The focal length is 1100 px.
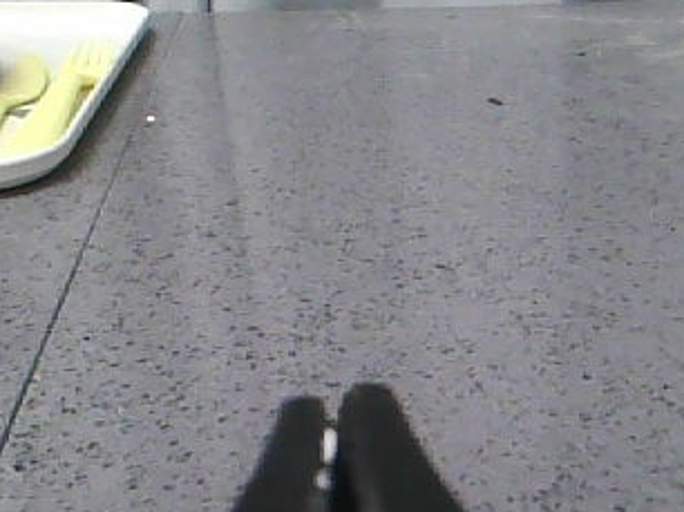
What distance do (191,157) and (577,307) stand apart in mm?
191

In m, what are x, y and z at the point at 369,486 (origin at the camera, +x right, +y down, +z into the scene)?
(0.002, 0.019, 0.093)

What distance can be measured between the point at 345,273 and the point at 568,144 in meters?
0.15

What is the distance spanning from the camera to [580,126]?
19.57 inches

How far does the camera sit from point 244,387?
1.011 ft

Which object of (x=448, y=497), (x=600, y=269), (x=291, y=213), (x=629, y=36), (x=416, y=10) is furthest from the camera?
(x=416, y=10)

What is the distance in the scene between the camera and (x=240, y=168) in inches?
17.85

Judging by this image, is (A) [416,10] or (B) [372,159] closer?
(B) [372,159]

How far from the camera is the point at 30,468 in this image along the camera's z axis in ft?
0.91

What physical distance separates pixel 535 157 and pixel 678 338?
14.9 centimetres

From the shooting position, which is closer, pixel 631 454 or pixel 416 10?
pixel 631 454

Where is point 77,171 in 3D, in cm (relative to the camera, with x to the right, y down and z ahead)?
(-10.9, -3.5, 45.2)

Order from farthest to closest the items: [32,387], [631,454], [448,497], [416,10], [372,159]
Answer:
[416,10]
[372,159]
[32,387]
[631,454]
[448,497]

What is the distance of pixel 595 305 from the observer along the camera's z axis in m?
0.35

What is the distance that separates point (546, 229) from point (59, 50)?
0.32 metres

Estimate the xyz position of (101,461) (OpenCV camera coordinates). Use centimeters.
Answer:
(-6.0, 5.1, 28.0)

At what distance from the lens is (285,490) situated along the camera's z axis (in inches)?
3.63

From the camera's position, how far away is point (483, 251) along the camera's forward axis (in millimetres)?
384

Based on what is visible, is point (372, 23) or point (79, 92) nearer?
point (79, 92)

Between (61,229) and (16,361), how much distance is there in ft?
0.30

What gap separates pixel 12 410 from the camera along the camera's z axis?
0.30 metres

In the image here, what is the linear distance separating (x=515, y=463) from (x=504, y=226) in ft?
0.45

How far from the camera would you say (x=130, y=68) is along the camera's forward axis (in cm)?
58.8
